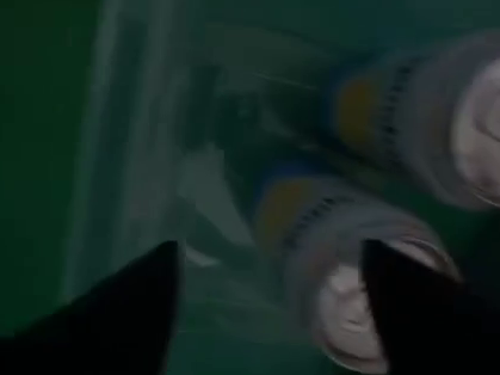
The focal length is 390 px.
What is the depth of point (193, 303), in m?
0.267
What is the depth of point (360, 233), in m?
0.146
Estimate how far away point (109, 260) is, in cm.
25.4
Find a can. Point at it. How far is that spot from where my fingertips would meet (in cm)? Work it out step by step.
Where the fingertips would meet: at (265, 253), depth ≈ 10.9 cm
Can: at (469, 114), depth ≈ 12.4 cm
Ahead = object depth - fingertip depth = 12.4 - 10.9 = 1.5 cm
Right of the fingertips ≈ 6.7 cm
Down from the fingertips ≈ -4.2 cm
Straight-line distance = √(ahead² + right² + down²) = √(1.5² + 6.7² + (-4.2)²) = 8.0 cm
